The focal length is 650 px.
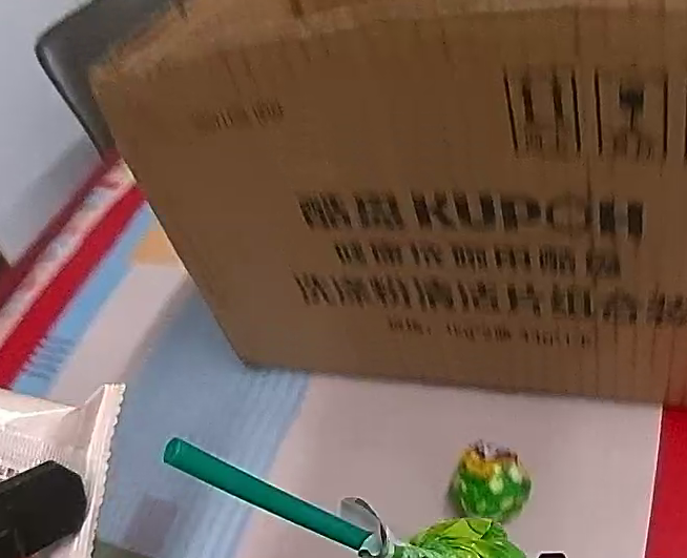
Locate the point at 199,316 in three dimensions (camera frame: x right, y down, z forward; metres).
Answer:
(-0.076, 0.018, 0.336)

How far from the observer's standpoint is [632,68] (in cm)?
12.9

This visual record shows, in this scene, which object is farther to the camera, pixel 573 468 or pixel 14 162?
pixel 14 162

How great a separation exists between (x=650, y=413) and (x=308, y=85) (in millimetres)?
160

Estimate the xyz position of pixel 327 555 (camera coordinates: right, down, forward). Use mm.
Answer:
(-8, 95, 211)

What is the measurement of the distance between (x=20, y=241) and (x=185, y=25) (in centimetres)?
91.9

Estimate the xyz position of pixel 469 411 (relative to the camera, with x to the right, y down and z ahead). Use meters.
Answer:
(0.047, 0.050, 0.237)

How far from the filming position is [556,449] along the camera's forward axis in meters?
0.212

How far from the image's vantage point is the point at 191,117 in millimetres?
192

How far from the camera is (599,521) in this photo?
7.32 inches

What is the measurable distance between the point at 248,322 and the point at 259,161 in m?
0.086

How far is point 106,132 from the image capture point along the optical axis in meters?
0.827

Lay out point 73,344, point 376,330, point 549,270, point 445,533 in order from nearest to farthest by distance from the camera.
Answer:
point 445,533 → point 549,270 → point 376,330 → point 73,344

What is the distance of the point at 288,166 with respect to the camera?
192 millimetres

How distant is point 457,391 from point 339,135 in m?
0.117

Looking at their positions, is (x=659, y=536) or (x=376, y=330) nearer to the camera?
(x=659, y=536)

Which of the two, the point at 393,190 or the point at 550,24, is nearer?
the point at 550,24

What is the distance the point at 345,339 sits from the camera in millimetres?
246

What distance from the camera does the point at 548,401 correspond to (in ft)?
0.746

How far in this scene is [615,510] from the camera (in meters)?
0.187

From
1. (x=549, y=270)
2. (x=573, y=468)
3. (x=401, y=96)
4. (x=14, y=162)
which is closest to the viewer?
(x=401, y=96)

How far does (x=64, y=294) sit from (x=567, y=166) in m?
0.349

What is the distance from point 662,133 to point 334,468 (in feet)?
0.545
